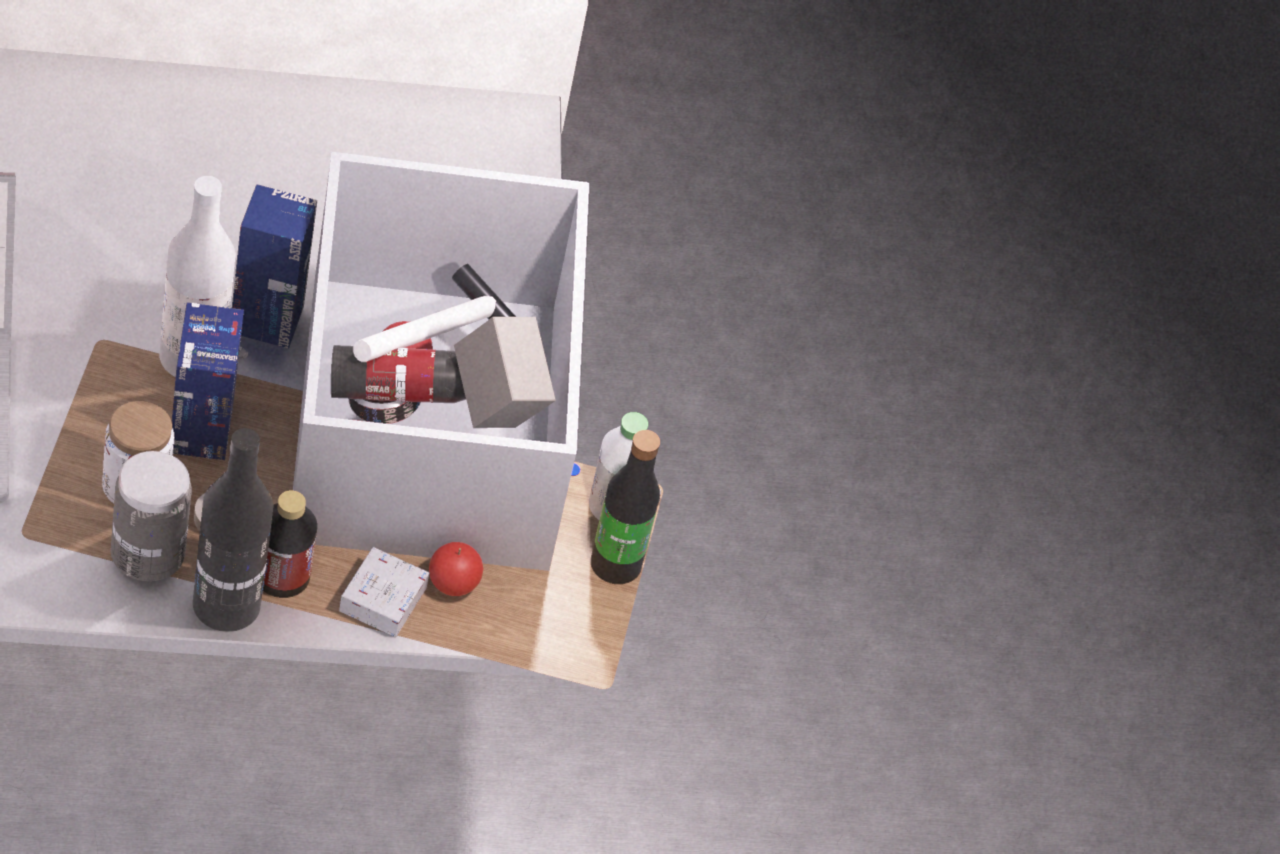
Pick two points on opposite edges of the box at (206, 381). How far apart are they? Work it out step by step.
Physical span ≈ 6.6 cm
Edge pixels: (176, 377), (234, 385)
Apparent span = √((234 - 176)² + (385 - 377)²) = 59 px
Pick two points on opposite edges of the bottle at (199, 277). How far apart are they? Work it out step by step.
Physical span ≈ 7.5 cm
Edge pixels: (166, 274), (232, 280)
Apparent span = √((232 - 166)² + (280 - 274)²) = 66 px
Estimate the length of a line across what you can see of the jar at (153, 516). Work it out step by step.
Physical span ≈ 8.3 cm
Edge pixels: (113, 513), (188, 519)
Apparent span = √((188 - 113)² + (519 - 513)²) = 75 px
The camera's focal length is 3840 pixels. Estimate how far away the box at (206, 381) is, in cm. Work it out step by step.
Depth = focal length · physical span / apparent span = 3840 · 6.6 / 59 = 429.6 cm
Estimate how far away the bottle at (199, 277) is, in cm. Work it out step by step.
Depth = focal length · physical span / apparent span = 3840 · 7.5 / 66 = 436.4 cm
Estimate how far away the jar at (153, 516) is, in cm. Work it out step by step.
Depth = focal length · physical span / apparent span = 3840 · 8.3 / 75 = 425.0 cm
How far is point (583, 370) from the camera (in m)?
5.484
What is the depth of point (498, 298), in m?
4.499
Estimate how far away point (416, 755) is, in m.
5.040
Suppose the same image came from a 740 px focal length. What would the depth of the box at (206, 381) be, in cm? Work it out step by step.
Depth = focal length · physical span / apparent span = 740 · 6.6 / 59 = 82.8 cm
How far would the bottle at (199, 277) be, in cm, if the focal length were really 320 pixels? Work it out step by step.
Depth = focal length · physical span / apparent span = 320 · 7.5 / 66 = 36.4 cm
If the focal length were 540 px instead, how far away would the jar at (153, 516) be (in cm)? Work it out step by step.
Depth = focal length · physical span / apparent span = 540 · 8.3 / 75 = 59.8 cm
